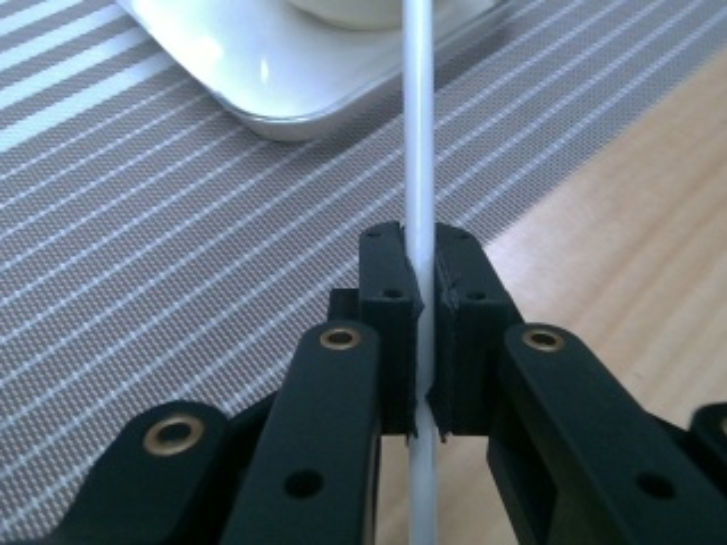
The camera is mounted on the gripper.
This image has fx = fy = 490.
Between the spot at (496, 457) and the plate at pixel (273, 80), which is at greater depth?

The plate at pixel (273, 80) is more distant.

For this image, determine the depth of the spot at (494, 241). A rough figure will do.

Around 0.17 m.

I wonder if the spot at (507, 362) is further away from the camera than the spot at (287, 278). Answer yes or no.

No.

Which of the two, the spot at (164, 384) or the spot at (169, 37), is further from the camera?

It would be the spot at (169, 37).

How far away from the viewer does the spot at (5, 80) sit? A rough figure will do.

Estimated at 0.21 m.

